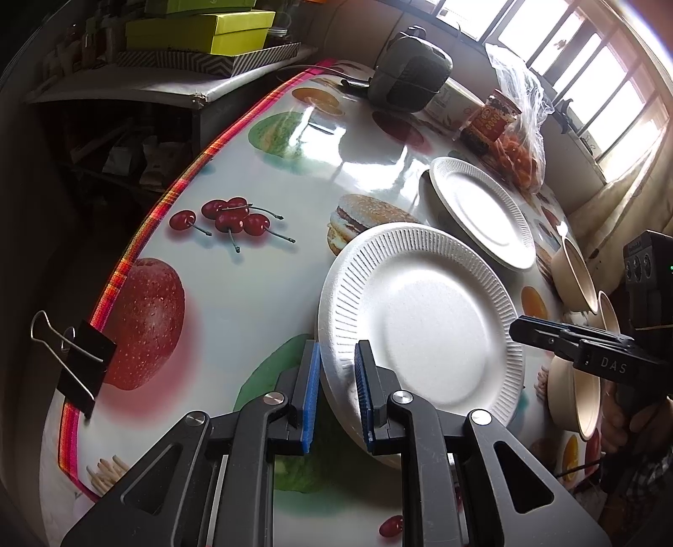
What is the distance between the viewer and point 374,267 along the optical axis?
16.3cm

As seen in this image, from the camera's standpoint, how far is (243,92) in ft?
1.100

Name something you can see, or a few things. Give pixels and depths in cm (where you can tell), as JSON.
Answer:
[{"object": "white paper plate", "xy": [429, 328], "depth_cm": 16.7}, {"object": "red-labelled jar", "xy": [488, 121], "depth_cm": 33.4}, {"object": "small dark heater", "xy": [408, 84], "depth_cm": 28.2}, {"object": "binder clip", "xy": [80, 366]}, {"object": "fruit-print table", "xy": [260, 294], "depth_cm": 14.6}]

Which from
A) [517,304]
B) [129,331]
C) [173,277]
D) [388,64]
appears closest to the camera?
[129,331]

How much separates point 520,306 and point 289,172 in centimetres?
26.7

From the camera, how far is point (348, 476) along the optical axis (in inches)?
4.53

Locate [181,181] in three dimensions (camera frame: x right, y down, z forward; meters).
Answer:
(-0.117, -0.077, 0.162)

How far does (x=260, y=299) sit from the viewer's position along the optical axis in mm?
145

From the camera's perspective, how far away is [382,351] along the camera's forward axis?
14.6 cm

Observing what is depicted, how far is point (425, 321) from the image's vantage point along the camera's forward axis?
0.550 ft

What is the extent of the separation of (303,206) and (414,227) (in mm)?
84

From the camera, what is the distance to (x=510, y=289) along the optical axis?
0.234m

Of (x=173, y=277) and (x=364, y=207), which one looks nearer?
(x=173, y=277)

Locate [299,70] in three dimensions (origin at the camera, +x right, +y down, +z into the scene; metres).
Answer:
(-0.065, -0.390, 0.356)

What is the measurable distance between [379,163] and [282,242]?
0.149 metres

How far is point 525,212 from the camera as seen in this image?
36.1cm

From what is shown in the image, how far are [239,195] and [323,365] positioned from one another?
131mm

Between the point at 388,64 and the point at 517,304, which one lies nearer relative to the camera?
the point at 517,304
